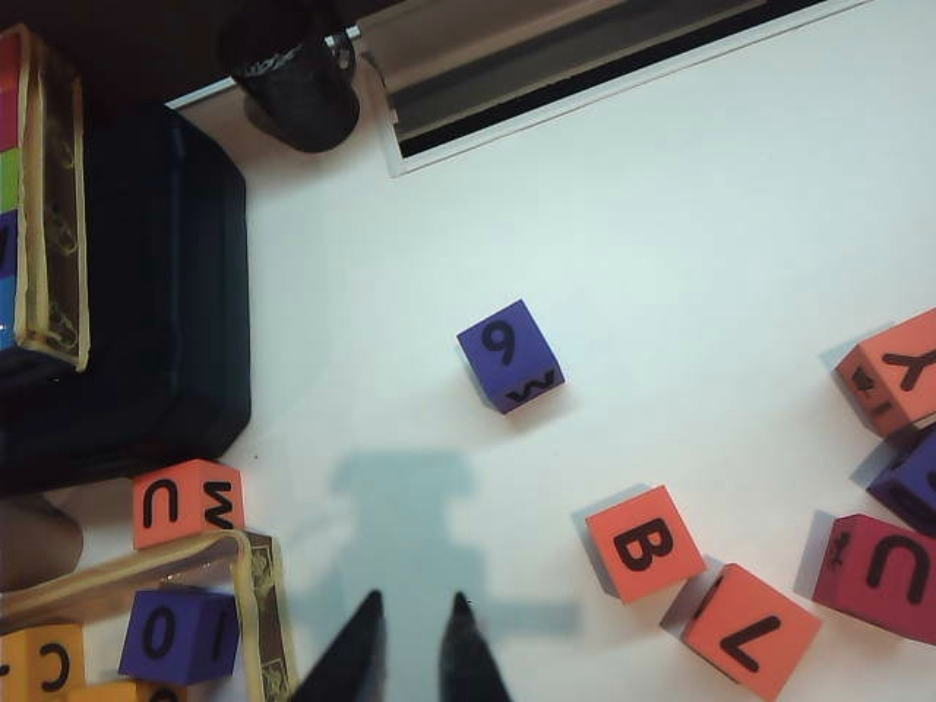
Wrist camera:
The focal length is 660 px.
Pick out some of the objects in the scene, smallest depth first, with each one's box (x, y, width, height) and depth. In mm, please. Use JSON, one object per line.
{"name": "red letter block", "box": [813, 515, 123, 129], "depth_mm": 343}
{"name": "orange letter block", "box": [683, 565, 137, 136], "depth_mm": 348}
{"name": "orange letter block", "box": [837, 309, 99, 128], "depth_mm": 370}
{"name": "orange letter block", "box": [586, 486, 119, 117], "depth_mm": 373}
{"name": "purple letter block", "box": [118, 589, 122, 97], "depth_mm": 414}
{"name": "purple letter block", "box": [458, 300, 107, 114], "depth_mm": 423}
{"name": "black plastic box", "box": [0, 107, 250, 389], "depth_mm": 431}
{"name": "purple letter block", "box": [0, 211, 18, 67], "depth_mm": 432}
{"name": "orange letter block", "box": [0, 624, 85, 78], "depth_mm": 441}
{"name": "orange letter block", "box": [133, 459, 111, 89], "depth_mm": 444}
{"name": "red letter block", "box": [0, 32, 22, 120], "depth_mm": 483}
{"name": "black mug", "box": [218, 0, 142, 152], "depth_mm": 517}

